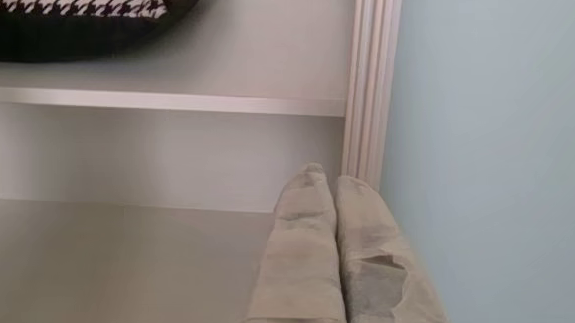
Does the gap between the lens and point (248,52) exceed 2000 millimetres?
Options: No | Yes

No

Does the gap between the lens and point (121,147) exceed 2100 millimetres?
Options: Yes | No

No

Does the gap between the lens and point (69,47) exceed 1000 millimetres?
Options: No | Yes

No

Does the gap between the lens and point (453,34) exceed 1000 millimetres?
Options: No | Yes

No

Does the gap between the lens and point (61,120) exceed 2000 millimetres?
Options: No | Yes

No

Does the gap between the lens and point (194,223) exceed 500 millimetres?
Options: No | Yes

Yes

